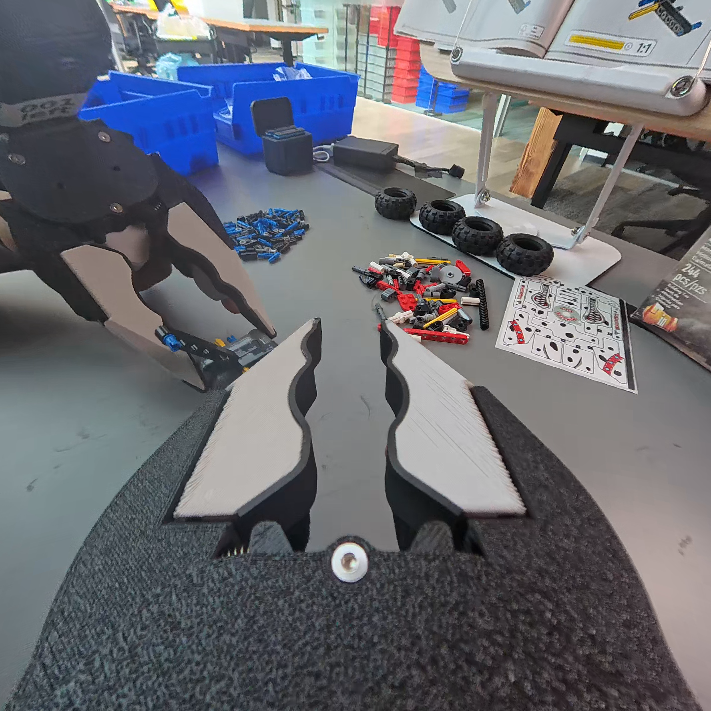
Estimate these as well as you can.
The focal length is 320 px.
camera-to-stand at (570, 74) distance: 0.258 m
the stand at (570, 74) ↔ the assembly at (239, 348) distance: 0.334 m
depth offset the sticker sheet at (568, 325) relative to the assembly at (239, 348): 0.092 m
3D dist the surface at (577, 316) to the sticker sheet at (568, 325): 0.019 m
